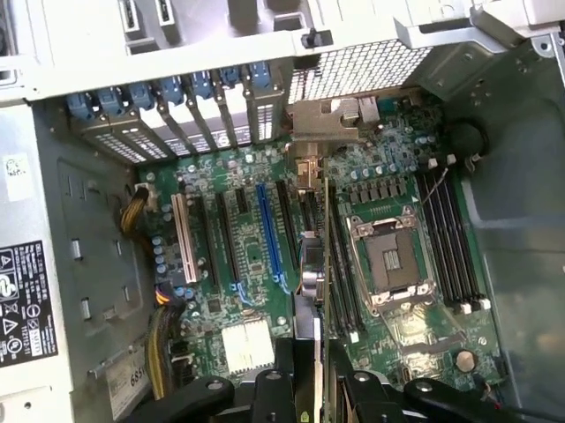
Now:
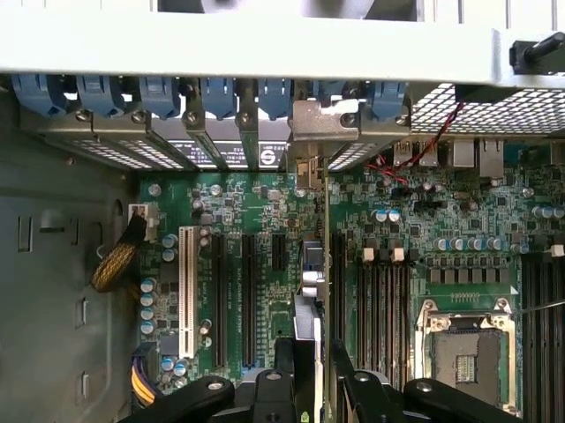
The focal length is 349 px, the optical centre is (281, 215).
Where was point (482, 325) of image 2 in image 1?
[396, 227]
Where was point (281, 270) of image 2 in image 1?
[245, 213]
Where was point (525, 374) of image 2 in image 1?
[435, 255]
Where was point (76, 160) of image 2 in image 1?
[100, 154]
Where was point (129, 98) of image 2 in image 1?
[126, 103]
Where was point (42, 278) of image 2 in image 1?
[93, 217]
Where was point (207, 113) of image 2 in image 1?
[169, 102]
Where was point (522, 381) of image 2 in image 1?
[434, 261]
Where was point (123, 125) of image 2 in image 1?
[125, 119]
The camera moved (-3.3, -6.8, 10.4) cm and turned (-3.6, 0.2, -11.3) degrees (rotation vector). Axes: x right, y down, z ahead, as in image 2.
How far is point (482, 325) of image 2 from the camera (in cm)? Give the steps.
Same point in image 1: (396, 227)
Lens distortion: small
With the camera's turn undone = (396, 227) rotated by (3.6, -0.2, 11.3) degrees = (392, 227)
Parallax in y = 227 - 325 = -98 px
Pixels from centre = 227 - 215 = 12 px
Depth = (focal length * move down - pixels from centre * move ahead) / parallax = (349 * (-6.8) - 12 * 10.4) / (-98) = (-2373.2 - 124.8) / (-98) = -2498 / (-98) = 25.5 cm
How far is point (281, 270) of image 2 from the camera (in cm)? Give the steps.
Same point in image 1: (245, 213)
Lens distortion: small
With the camera's turn undone = (245, 213) rotated by (3.6, -0.2, 11.3) degrees = (247, 184)
Parallax in y = 184 - 270 = -86 px
Pixels from centre = 184 - 215 = -31 px
Depth = (focal length * move down - pixels from centre * move ahead) / parallax = (349 * (-6.8) - (-31) * 10.4) / (-86) = (-2373.2 - (-322.4)) / (-86) = -2050.8 / (-86) = 23.8 cm
